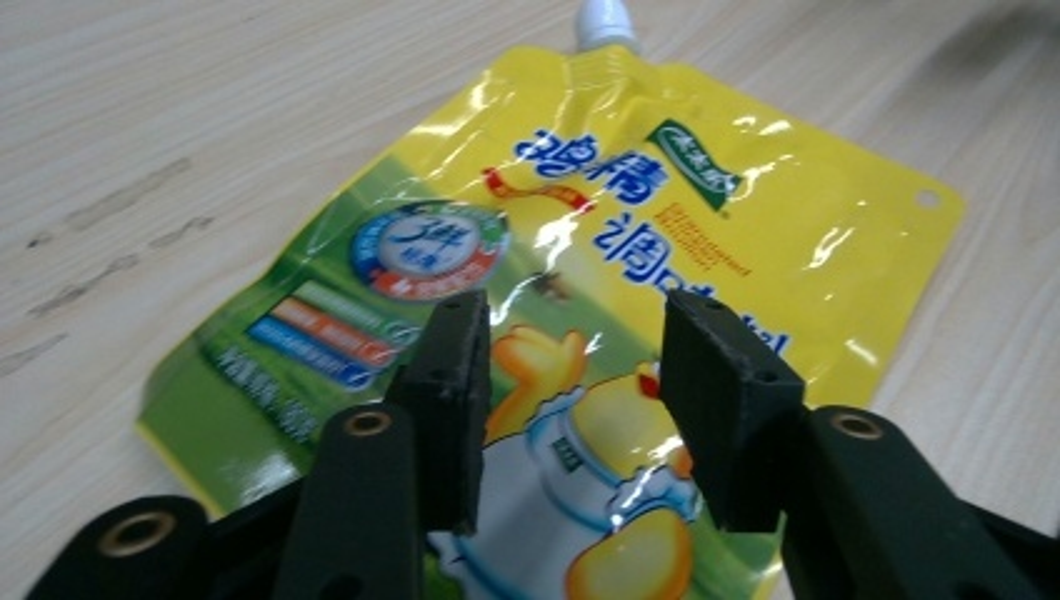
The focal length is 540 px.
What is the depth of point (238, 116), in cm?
19.3
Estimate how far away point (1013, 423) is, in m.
0.157
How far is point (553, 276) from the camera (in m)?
0.139
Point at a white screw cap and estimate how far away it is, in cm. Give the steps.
Location: (606, 26)
Endpoints: (578, 26), (631, 26)
Size in the image = 631 - 578 = 53 px
Physical size ≈ 1.9 cm
Distance = focal length × physical size / size in the image = 540 × 1.9 / 53 = 19.4 cm
